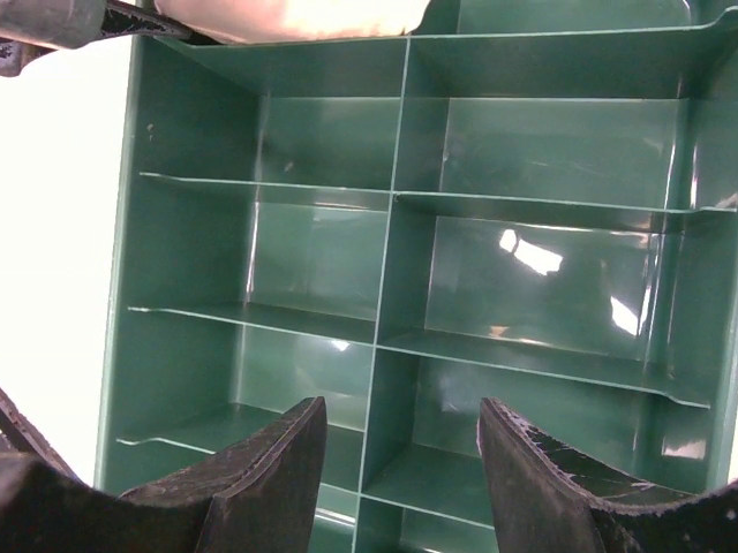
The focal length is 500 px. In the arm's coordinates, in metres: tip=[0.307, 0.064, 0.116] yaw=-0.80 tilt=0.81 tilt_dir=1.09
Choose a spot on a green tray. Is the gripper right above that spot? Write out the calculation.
Green tray: at (360, 236)
Where the gripper would land: (469, 358)
Gap right in the image ~ -0.058 m
Gap up in the image ~ 0.064 m
Image right, in the arm's axes = (cos(yaw), sin(yaw)) = (cos(-0.80), sin(-0.80)) = (0.697, -0.717)
Image up, in the arm's axes = (-sin(yaw), cos(yaw)) = (0.717, 0.697)
Move = gap right * image right + gap up * image up = -0.058 * (0.697, -0.717) + 0.064 * (0.717, 0.697) = (0.005, 0.086) m
Target = tip + move = (0.307, 0.064) + (0.005, 0.086) = (0.312, 0.150) m
Length of the move = sqrt(0.005**2 + 0.086**2) = 0.086 m
Lined up (within 0.02 m)? 0.086 >= 0.02, so no
